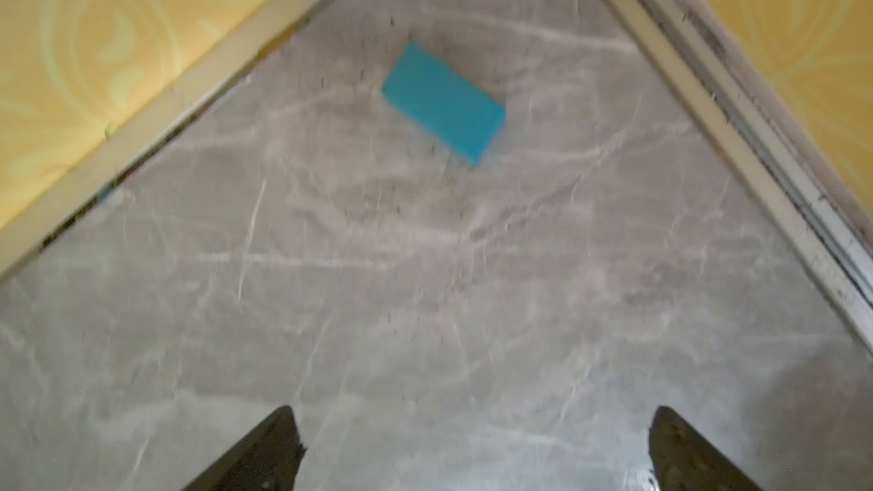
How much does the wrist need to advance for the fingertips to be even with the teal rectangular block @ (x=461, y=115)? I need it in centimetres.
Roughly 12.3 centimetres ahead of the tips.
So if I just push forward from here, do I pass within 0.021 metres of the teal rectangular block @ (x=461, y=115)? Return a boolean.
false
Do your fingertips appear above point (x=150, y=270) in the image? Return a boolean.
False.
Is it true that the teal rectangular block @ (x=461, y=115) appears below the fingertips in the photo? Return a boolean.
False.
